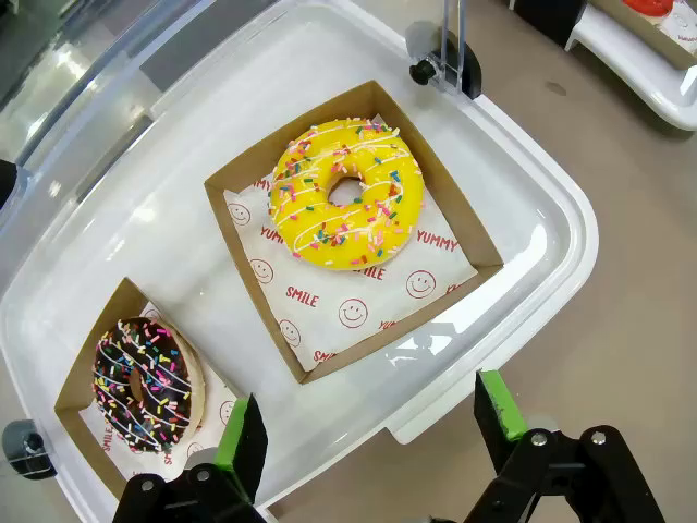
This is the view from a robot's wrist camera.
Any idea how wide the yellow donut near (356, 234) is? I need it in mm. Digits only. 87
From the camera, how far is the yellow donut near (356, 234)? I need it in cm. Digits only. 21.4
